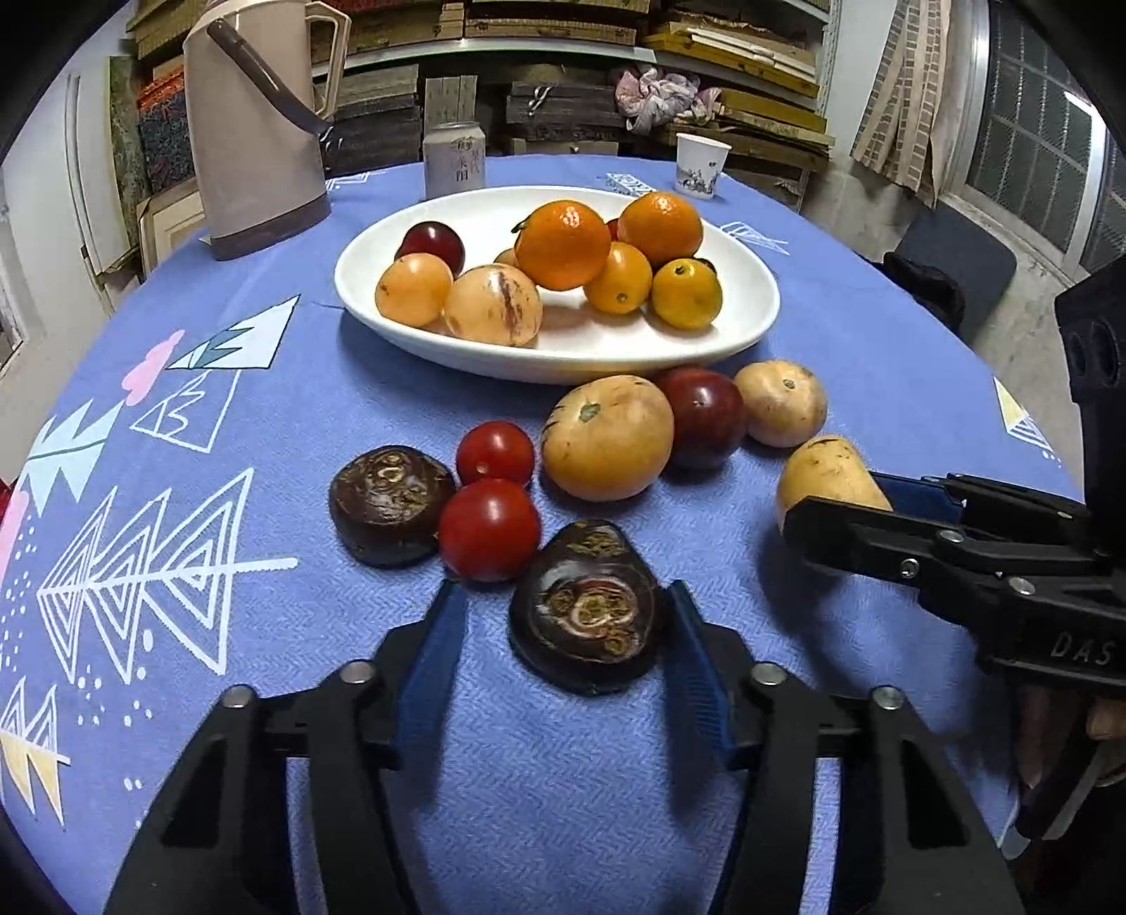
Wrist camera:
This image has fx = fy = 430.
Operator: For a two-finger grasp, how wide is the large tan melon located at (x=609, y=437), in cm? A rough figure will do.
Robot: About 4 cm across.
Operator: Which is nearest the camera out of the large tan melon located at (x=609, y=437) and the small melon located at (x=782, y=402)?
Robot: The large tan melon is closest.
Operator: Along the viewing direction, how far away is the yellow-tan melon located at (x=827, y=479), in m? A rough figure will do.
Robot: The depth is 0.11 m.
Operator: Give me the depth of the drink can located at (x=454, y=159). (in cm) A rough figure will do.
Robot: The drink can located at (x=454, y=159) sits about 33 cm away.
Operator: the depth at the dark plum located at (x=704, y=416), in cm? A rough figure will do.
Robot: I'd estimate 14 cm.
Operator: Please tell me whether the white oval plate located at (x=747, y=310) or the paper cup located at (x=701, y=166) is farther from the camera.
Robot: The paper cup is the farther one.
